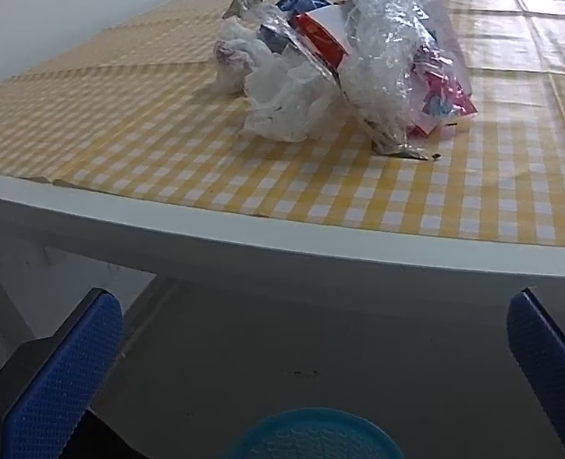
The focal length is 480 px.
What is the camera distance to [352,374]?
1.095 metres

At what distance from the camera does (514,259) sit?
9.05 inches

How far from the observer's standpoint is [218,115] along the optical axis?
41.9 centimetres

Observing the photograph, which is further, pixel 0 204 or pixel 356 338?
pixel 356 338

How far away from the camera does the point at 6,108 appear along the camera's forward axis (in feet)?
1.768

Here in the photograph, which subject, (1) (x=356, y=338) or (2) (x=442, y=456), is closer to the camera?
(2) (x=442, y=456)

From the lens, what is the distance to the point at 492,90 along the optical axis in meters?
0.395

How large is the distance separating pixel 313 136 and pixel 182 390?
2.990 feet

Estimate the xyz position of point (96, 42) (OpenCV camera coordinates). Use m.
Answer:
(-0.342, -0.325, 0.772)

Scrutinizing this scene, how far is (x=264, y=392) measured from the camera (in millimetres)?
1079

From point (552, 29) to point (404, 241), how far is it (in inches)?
19.14

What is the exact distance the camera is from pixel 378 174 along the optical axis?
311 millimetres

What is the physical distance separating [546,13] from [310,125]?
0.520m

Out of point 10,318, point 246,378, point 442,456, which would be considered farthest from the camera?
point 246,378

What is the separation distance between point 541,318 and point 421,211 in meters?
0.175

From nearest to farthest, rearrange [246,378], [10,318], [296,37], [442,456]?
1. [296,37]
2. [10,318]
3. [442,456]
4. [246,378]

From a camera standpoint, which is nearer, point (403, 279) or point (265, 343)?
point (403, 279)

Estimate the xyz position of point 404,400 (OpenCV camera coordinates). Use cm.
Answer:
(26.5, 38.9, 100.8)

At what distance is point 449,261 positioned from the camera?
0.781 feet

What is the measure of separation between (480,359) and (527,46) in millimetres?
809

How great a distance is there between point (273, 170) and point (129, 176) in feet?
0.357

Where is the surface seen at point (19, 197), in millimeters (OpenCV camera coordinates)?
(-212, -20, 346)

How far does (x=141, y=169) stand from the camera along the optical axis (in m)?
0.352
